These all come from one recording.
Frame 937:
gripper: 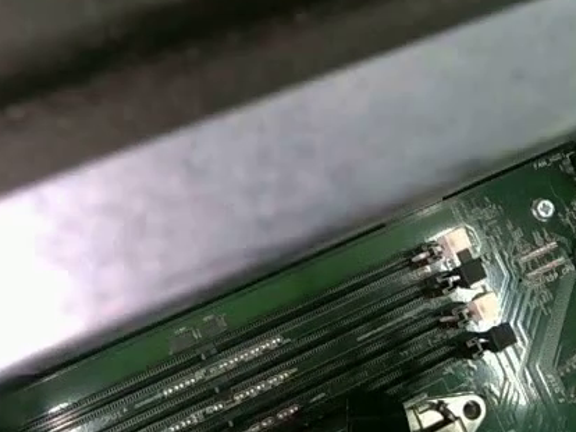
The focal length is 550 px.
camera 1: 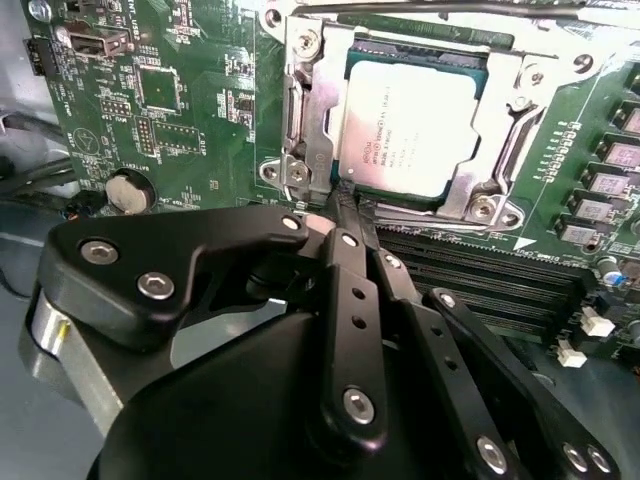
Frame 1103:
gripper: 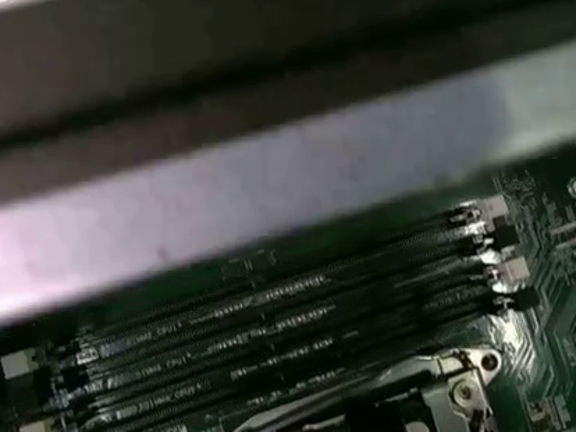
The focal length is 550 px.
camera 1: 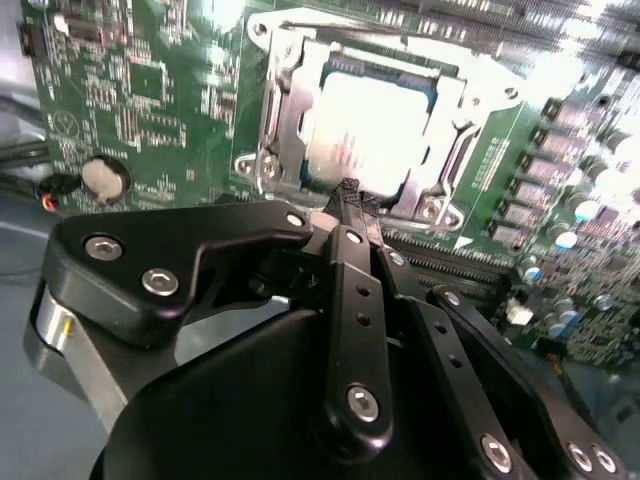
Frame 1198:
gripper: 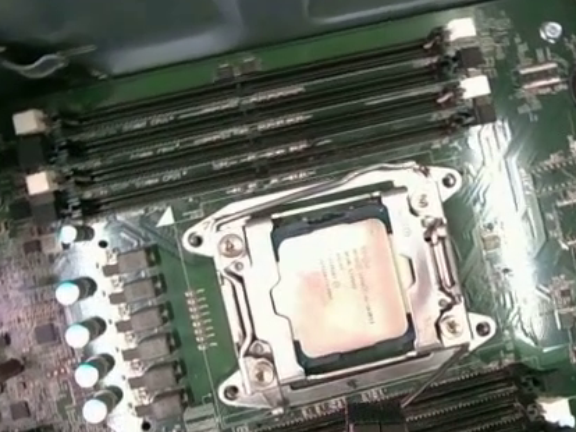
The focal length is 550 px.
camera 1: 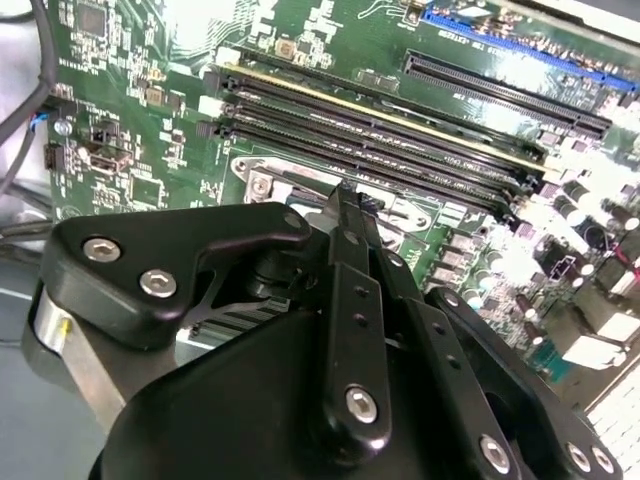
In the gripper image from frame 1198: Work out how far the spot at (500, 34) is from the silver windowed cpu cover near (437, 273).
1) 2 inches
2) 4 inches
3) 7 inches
2)

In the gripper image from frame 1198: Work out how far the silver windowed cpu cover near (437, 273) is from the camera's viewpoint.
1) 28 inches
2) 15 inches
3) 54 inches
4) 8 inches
4)

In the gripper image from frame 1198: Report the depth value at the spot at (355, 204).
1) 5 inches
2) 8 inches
2)

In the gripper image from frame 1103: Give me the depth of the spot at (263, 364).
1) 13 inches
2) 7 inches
2)

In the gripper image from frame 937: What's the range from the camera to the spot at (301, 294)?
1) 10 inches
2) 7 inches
2)

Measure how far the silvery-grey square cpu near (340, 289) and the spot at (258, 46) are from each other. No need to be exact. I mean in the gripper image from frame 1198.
4 inches.

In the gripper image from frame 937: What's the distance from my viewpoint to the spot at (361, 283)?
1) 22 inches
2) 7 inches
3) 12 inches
2)

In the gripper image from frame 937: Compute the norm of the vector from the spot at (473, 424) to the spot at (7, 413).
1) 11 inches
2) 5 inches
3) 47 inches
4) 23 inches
2)

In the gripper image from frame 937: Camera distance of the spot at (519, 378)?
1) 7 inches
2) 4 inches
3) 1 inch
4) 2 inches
1)

